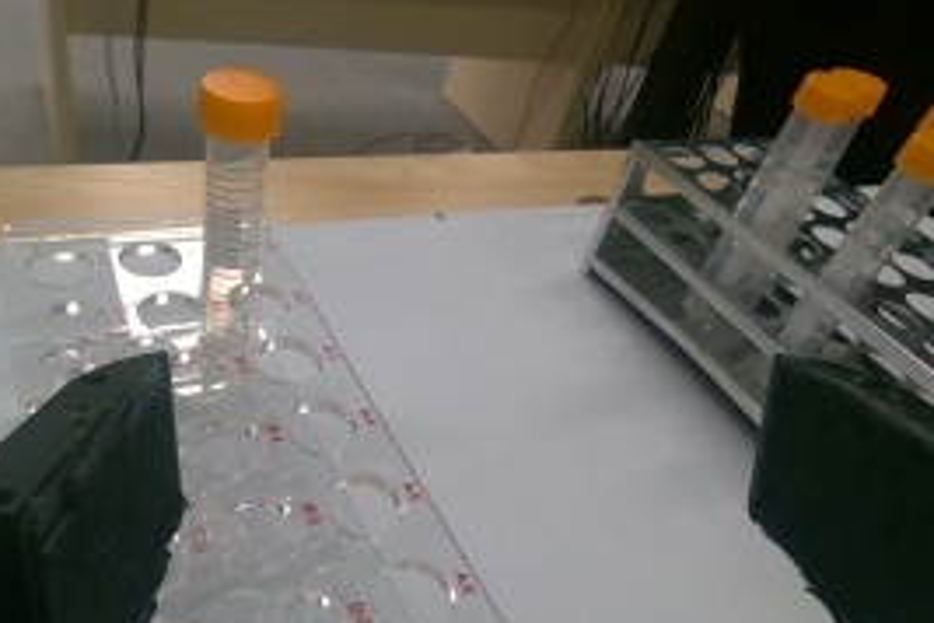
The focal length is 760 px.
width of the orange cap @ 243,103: 0.020m
